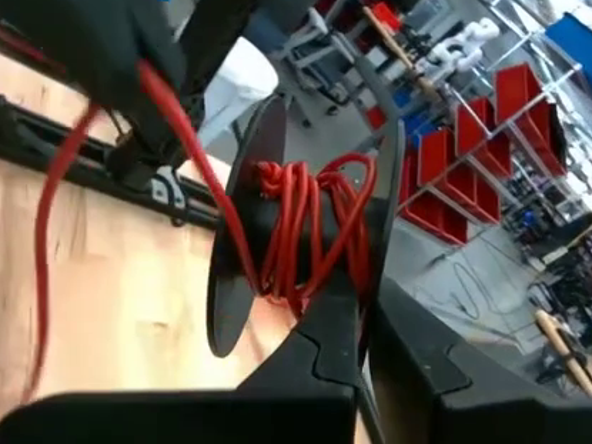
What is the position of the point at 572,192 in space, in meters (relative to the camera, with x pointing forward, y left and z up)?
(4.554, -2.839, 0.306)

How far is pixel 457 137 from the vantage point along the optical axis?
3.118 meters

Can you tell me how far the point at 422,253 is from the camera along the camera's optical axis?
4061mm

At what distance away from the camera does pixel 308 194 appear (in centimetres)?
12.3

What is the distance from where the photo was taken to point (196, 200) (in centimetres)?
69.2

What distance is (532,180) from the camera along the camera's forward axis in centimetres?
360.5

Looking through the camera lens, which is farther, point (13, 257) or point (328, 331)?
point (13, 257)

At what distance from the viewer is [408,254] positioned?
3.767 m

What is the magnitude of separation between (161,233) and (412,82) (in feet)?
10.474

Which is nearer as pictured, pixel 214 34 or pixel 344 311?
pixel 344 311

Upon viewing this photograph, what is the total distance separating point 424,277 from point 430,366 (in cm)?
381.9

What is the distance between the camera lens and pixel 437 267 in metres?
4.105

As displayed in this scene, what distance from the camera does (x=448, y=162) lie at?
123.20 inches

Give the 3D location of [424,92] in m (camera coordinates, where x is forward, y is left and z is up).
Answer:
(3.355, -0.955, 0.963)

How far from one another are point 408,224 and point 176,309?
3.072 metres

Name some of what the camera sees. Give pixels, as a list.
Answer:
- black disc [227,270]

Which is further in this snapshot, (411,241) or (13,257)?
(411,241)

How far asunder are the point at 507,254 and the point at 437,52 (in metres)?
2.789
